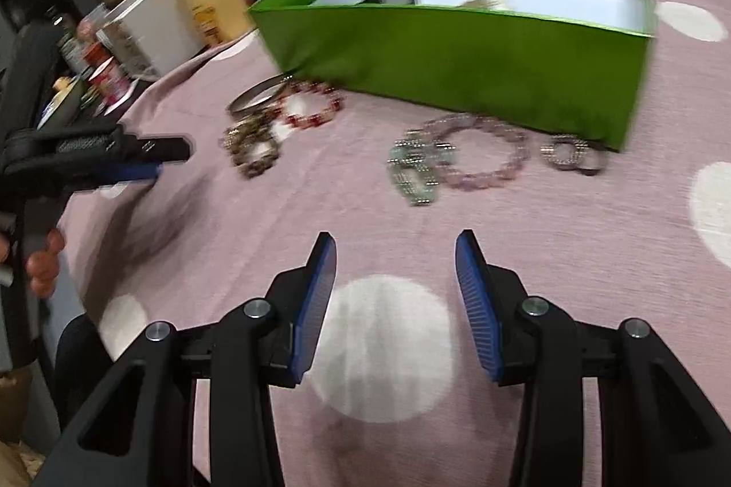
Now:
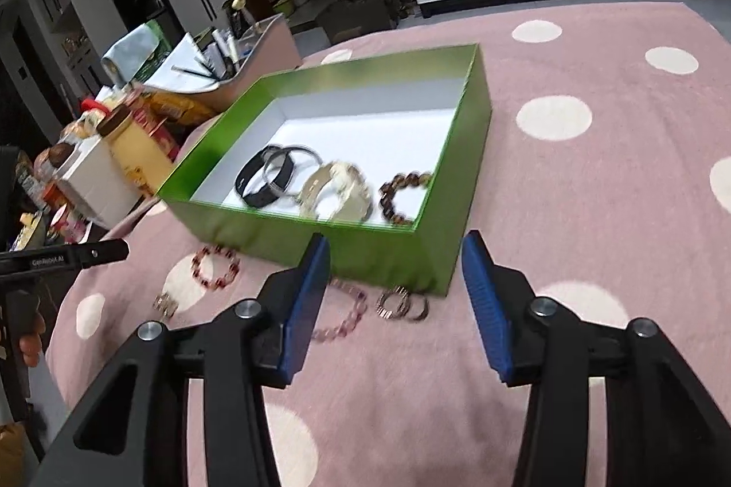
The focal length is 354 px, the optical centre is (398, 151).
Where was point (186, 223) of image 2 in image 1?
[274, 55]
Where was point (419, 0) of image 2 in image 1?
out of view
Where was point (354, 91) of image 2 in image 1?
out of view
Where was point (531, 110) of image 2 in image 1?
[668, 8]
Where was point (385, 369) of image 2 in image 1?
[557, 228]
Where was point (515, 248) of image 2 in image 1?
[680, 118]
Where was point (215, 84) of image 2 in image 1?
out of view
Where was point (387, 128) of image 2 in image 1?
out of view
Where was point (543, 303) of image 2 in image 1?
on the gripper
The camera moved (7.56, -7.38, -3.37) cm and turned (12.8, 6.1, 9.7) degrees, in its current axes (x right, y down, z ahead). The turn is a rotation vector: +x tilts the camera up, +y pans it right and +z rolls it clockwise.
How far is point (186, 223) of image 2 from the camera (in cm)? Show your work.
Same point in image 1: (274, 55)
Lens distortion: too large to triangulate
Estimated depth ~ 30.4 cm
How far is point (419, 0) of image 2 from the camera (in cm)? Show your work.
Same point in image 1: out of view, so can't triangulate
Estimated depth ~ 181.3 cm
